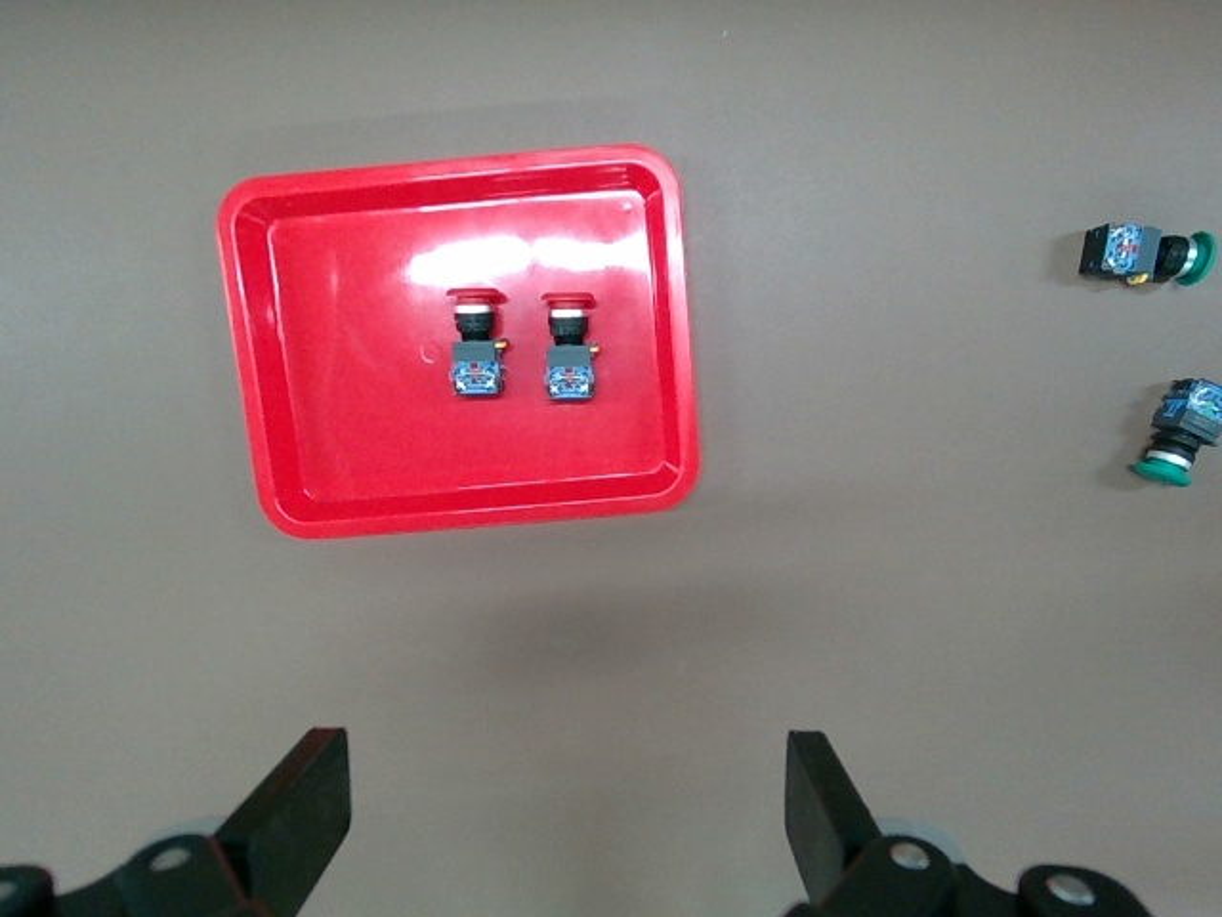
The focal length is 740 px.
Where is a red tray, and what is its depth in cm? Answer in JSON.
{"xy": [340, 262], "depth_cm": 55.4}
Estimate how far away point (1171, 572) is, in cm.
59.3
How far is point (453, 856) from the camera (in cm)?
62.9
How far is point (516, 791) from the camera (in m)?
0.620
